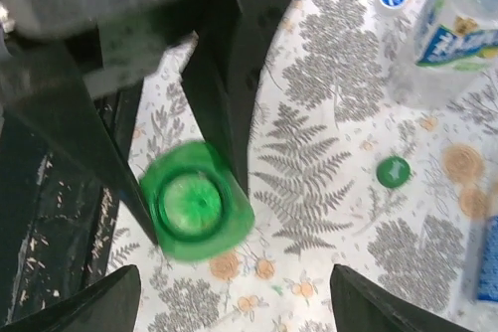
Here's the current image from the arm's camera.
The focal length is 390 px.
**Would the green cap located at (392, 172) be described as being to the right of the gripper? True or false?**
true

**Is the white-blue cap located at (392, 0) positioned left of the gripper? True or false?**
false

